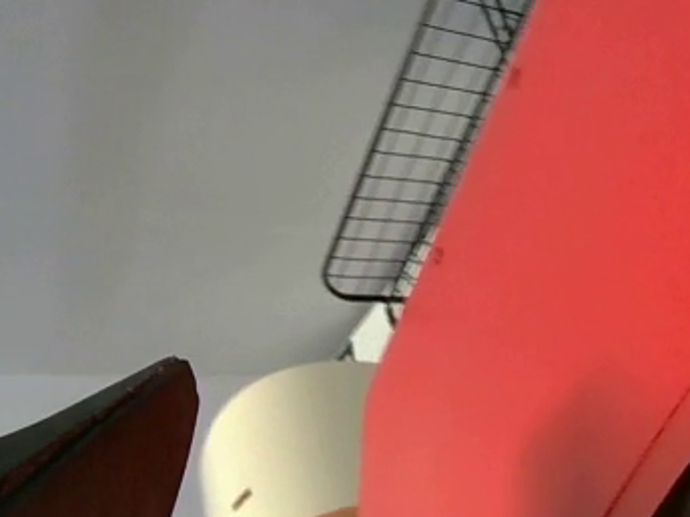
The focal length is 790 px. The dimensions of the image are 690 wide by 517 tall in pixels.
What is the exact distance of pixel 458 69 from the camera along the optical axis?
2.209 feet

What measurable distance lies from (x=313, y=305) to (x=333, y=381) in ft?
1.123

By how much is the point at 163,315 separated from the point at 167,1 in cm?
48.9

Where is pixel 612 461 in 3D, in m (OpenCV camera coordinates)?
(0.040, 0.030, 0.113)

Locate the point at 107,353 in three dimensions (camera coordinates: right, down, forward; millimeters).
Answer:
(-307, 125, 1060)

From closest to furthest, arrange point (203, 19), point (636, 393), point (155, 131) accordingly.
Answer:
point (636, 393) → point (203, 19) → point (155, 131)

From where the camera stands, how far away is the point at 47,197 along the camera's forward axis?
0.767 meters

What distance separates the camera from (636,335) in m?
0.116

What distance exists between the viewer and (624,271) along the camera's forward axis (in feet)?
0.416

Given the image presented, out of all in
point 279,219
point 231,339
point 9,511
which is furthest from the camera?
point 231,339

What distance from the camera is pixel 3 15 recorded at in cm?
58.8

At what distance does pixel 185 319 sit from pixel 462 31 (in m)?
0.537

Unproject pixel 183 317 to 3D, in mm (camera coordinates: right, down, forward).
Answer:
(-198, 75, 1006)

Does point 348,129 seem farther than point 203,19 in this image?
Yes

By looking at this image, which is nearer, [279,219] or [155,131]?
[155,131]

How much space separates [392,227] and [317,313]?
215 millimetres

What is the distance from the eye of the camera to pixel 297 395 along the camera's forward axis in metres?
0.666

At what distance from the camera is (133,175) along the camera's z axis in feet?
2.476

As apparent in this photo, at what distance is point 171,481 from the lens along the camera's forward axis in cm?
14.2

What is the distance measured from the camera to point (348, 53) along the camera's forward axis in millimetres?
647

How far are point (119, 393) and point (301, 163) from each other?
2.126ft

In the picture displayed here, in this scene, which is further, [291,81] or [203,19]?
[291,81]

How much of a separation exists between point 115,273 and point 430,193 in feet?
1.170
